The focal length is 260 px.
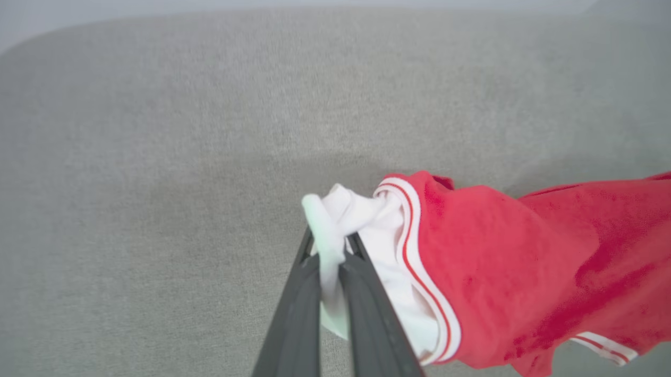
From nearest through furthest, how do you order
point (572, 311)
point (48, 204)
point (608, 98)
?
point (572, 311) < point (48, 204) < point (608, 98)

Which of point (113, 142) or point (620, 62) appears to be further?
point (620, 62)

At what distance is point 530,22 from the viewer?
34.2 centimetres

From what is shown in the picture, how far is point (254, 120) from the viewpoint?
25.7 cm

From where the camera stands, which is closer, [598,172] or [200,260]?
[200,260]

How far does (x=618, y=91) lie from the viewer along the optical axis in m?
0.331

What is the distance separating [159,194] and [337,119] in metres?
0.183

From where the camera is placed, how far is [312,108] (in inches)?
10.46

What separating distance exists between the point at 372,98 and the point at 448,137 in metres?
0.091

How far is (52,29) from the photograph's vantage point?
26.5cm

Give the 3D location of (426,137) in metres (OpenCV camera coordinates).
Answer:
(0.095, -0.054, 0.272)

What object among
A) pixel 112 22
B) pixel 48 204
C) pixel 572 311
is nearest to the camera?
pixel 572 311

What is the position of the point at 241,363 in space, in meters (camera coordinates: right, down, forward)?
(-0.081, 0.150, 0.224)

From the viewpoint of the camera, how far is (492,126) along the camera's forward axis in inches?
11.21

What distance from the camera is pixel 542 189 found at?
0.279 m

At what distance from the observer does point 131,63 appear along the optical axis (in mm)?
260

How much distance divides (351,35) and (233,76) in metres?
0.141

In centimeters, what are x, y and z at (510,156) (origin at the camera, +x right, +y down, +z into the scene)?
(18.9, -3.4, 28.0)

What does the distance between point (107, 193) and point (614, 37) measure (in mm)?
686

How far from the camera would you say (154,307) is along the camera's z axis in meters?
0.219

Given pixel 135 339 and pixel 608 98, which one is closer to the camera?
pixel 135 339

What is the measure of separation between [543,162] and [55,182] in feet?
1.622

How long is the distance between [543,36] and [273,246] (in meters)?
0.436
